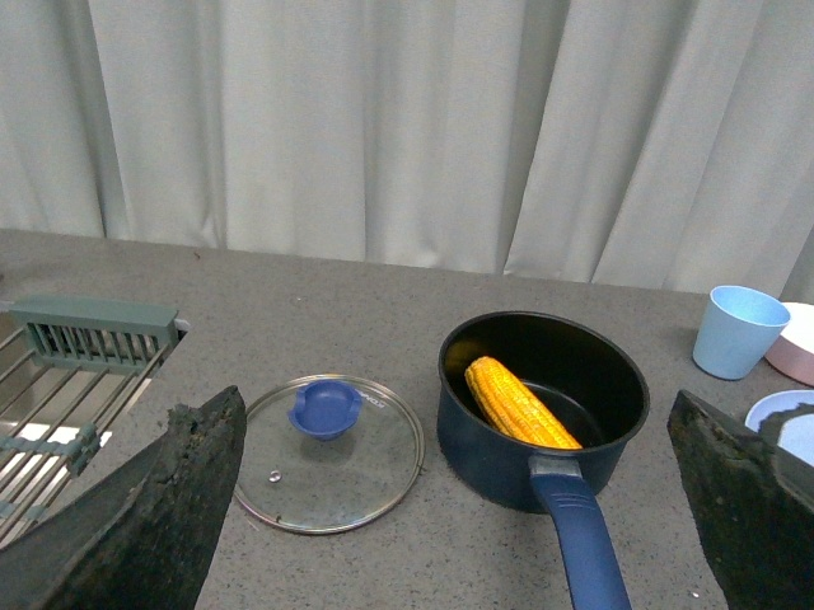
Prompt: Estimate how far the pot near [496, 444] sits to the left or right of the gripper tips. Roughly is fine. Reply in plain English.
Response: It's 5 cm right.

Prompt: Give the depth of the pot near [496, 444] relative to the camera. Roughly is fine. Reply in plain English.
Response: Close to 36 cm.

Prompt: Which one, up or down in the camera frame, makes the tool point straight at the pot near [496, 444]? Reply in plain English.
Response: In the picture, down.

